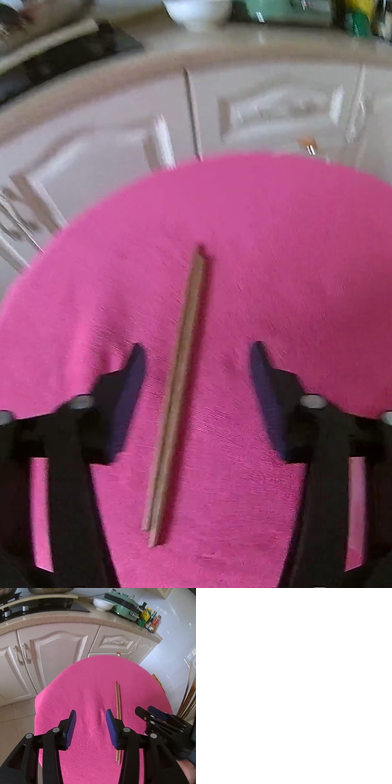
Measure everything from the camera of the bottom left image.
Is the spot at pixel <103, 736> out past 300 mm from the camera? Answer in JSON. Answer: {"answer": false}
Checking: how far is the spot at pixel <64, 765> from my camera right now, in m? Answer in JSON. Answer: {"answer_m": 0.133}
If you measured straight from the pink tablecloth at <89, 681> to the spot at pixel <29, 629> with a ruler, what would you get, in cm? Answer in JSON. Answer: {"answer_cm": 34.0}
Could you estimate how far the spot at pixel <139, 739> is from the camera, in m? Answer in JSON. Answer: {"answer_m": 0.065}
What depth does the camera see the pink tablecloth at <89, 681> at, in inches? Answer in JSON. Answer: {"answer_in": 10.3}
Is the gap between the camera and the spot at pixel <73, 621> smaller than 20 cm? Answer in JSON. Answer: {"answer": false}
